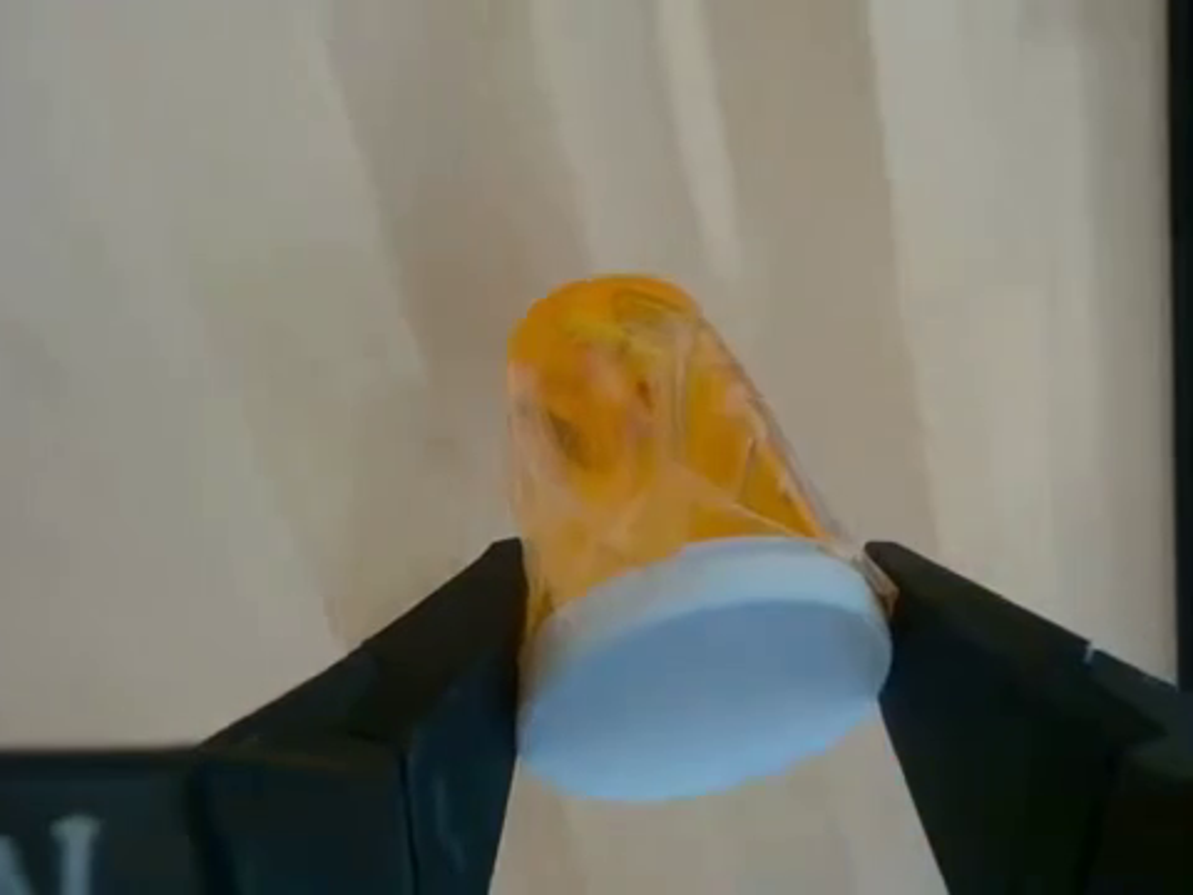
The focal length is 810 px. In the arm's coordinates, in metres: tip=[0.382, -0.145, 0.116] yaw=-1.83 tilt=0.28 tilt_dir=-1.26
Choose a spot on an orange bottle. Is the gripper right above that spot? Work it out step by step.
Orange bottle: at (664, 510)
Going straight down, the gripper lands at: (704, 578)
Offset right in the image ≈ -0.010 m
Offset up in the image ≈ 0.015 m
Image right, in the arm's axes = (cos(yaw), sin(yaw)) = (cos(-1.83), sin(-1.83)) = (-0.256, -0.967)
Image up, in the arm's axes = (-sin(yaw), cos(yaw)) = (0.967, -0.256)
Move = offset right × image right + offset up × image up = -0.010 × (-0.256, -0.967) + 0.015 × (0.967, -0.256) = (0.017, 0.006) m
Target = tip + move = (0.382, -0.145) + (0.017, 0.006) = (0.399, -0.139) m
Length of the move = √(0.017² + 0.006²) = 0.018 m
Lined up (within 0.02 m)? 0.018 < 0.02, so yes
